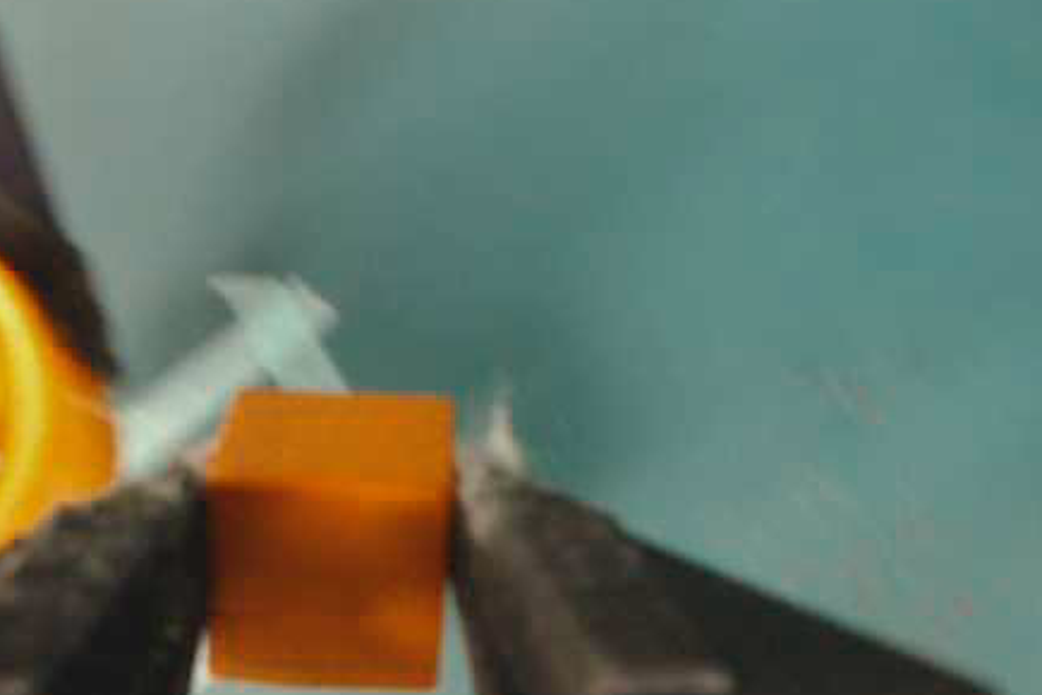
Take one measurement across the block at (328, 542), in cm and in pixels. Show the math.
Actual size ≈ 2.9 cm
Endpoints: (322, 686), (335, 394)
Size in the image = √((335 − 322)² + (686 − 394)²) = 292 px
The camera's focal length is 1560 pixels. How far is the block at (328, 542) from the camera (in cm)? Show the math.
Depth = focal length × actual size / size in the image = 1560 × 2.9 / 292 = 15.5 cm
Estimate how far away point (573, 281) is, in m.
0.298
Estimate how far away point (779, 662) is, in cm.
9.6
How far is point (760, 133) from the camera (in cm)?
29.1
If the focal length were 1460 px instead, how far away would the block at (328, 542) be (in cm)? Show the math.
Depth = focal length × actual size / size in the image = 1460 × 2.9 / 292 = 14.5 cm
